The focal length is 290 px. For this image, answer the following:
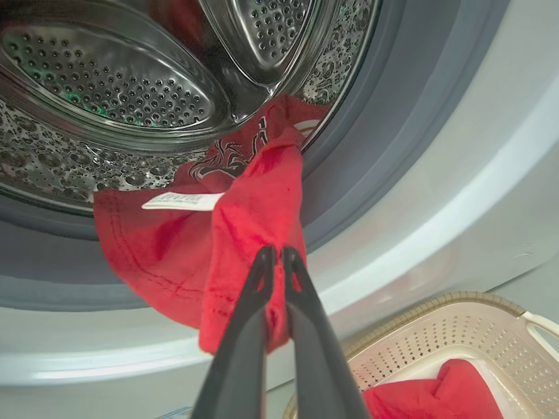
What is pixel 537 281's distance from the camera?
355mm

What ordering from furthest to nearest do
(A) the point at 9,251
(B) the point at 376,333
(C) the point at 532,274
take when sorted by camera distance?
(C) the point at 532,274, (B) the point at 376,333, (A) the point at 9,251

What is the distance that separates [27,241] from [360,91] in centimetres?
21.8

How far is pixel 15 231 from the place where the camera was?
0.158m

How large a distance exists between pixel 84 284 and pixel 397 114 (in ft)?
0.638

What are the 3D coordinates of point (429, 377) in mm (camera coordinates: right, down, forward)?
(177, 199, 321)

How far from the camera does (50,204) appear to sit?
0.193m

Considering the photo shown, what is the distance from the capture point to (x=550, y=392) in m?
0.278

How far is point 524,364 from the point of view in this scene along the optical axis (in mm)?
287

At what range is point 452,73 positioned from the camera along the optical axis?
4.65 inches

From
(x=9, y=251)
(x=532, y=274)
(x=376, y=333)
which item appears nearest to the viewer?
(x=9, y=251)

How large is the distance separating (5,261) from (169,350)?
0.124m

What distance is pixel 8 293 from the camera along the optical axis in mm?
142

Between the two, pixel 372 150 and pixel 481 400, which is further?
pixel 481 400

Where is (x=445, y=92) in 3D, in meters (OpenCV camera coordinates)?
(0.072, -0.051, 0.124)

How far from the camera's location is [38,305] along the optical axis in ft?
0.497

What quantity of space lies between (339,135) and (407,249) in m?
0.084

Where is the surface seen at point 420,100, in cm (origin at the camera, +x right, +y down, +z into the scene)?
(6.4, -4.9, 12.9)

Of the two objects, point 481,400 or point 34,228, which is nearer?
point 34,228

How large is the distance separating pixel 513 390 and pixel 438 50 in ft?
1.237

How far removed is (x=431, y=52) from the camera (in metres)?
0.122

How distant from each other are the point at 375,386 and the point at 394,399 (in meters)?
0.022
